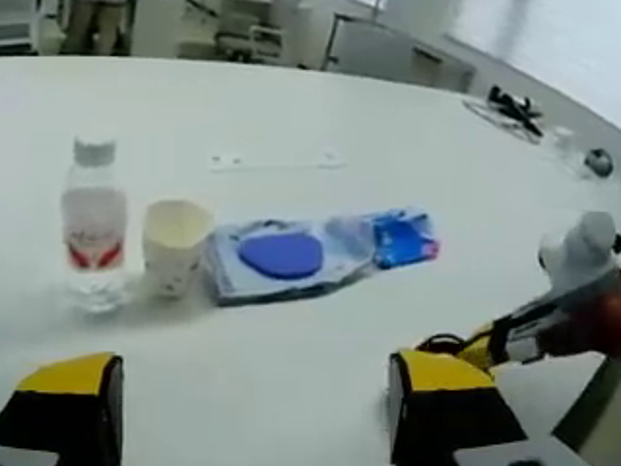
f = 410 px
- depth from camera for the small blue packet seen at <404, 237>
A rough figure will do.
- about 612 mm
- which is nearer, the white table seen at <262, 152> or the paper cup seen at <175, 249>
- the paper cup
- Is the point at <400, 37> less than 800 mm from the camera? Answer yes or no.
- no
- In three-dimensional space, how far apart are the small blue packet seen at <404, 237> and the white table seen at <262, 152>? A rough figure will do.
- about 297 mm
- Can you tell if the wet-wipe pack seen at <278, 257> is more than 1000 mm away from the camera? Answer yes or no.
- no
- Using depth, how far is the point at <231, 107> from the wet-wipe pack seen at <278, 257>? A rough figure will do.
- about 496 mm
